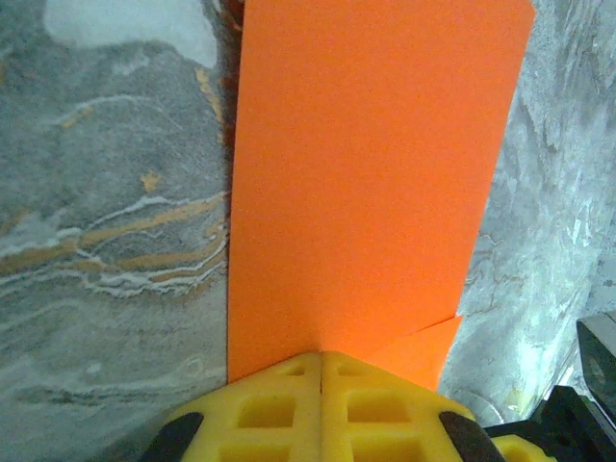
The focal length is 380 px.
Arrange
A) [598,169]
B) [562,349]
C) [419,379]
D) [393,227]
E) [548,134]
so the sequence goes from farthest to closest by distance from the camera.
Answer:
[562,349]
[598,169]
[548,134]
[419,379]
[393,227]

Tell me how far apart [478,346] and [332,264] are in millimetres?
146

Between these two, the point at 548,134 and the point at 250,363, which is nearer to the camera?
the point at 250,363

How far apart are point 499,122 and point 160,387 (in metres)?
0.13

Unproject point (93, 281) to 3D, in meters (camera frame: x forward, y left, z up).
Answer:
(0.052, 0.030, -0.007)

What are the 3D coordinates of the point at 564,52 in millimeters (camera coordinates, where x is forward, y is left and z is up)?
(174, -117, 84)

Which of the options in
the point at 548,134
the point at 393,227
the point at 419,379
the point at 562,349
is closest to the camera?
the point at 393,227

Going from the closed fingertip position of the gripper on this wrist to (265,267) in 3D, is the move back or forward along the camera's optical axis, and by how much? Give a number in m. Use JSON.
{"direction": "back", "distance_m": 0.021}

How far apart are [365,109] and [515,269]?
169 mm

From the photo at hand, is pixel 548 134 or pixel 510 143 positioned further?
pixel 548 134

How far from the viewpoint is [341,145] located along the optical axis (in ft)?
0.25

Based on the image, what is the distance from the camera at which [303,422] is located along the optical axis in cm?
6.1

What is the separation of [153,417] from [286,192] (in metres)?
0.04

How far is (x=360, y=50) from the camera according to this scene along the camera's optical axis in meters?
0.07

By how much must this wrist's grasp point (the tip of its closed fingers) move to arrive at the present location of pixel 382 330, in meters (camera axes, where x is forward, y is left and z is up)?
(0.017, -0.019, 0.006)

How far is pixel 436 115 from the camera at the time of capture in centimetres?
9.9

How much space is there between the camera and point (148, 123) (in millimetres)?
52

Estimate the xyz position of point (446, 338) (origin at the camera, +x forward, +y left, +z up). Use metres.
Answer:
(0.150, -0.053, -0.043)

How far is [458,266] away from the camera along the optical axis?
0.456 ft

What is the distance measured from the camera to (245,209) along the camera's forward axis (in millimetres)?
66

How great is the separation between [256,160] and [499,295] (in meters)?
0.18

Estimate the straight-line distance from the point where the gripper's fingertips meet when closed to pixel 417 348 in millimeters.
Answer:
53

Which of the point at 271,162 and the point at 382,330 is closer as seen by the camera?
the point at 271,162

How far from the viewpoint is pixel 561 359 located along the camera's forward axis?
18.71 inches

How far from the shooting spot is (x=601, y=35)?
0.21 metres

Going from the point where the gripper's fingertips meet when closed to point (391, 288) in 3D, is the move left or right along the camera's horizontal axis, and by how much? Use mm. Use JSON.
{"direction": "right", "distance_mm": 21}
